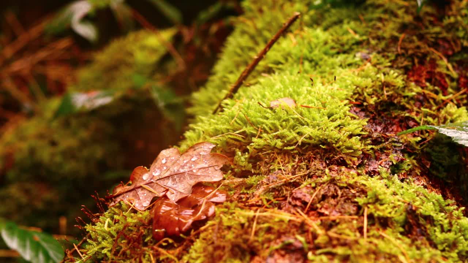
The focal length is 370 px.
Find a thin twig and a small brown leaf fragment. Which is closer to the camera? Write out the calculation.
Thin twig: pixel (257, 60), depth ≈ 26.4 cm
Small brown leaf fragment: pixel (172, 175), depth ≈ 20.1 cm
Comparison: 20.1 < 26.4
Answer: small brown leaf fragment
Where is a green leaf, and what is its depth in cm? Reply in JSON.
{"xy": [83, 102], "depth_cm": 36.4}
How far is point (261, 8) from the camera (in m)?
0.325
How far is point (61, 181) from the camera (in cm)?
42.0
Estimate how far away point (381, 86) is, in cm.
23.9
